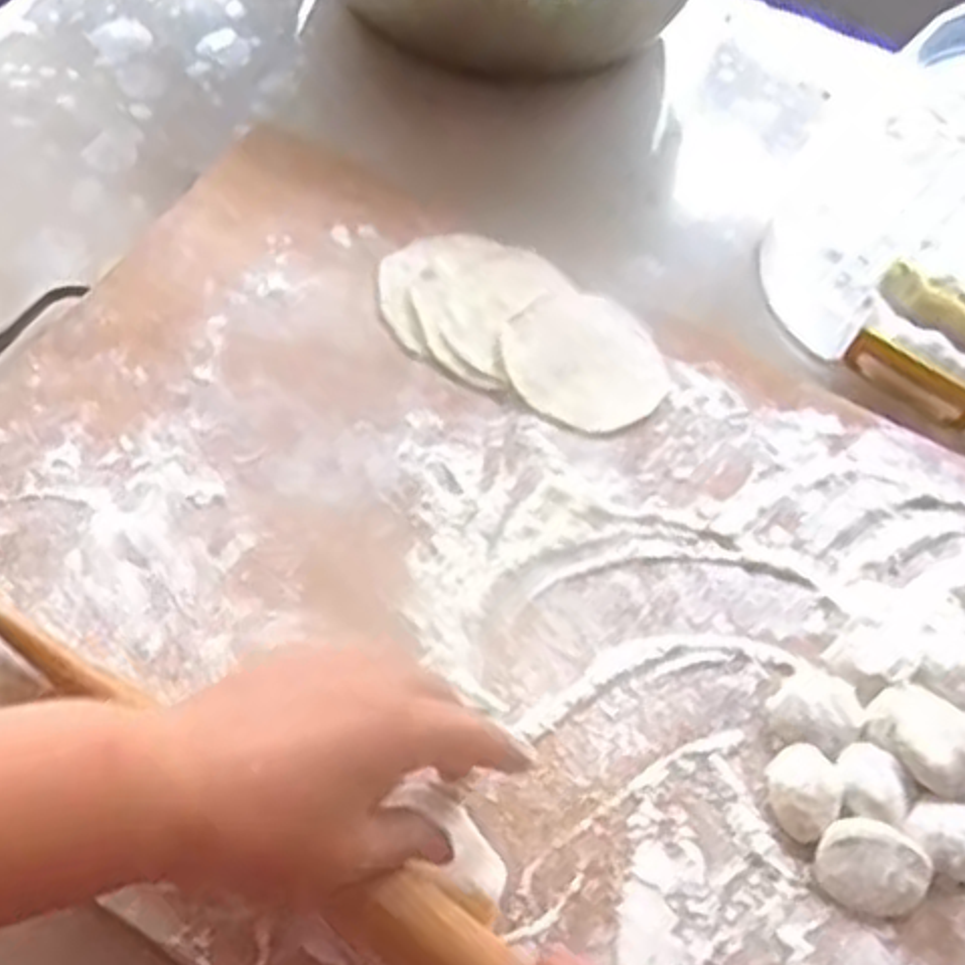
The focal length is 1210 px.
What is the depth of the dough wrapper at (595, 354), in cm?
54.5
